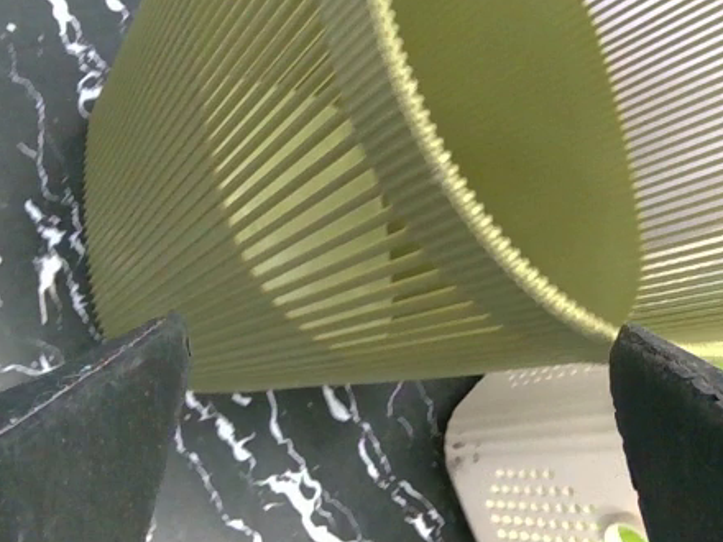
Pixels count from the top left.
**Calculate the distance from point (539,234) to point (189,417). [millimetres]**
~216 mm

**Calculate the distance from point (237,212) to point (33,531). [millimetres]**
~136 mm

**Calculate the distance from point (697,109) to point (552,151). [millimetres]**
~76 mm

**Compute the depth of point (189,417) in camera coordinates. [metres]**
~0.402 m

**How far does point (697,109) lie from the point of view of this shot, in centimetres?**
~31.6 cm

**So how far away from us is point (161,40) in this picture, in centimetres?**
~26.1 cm

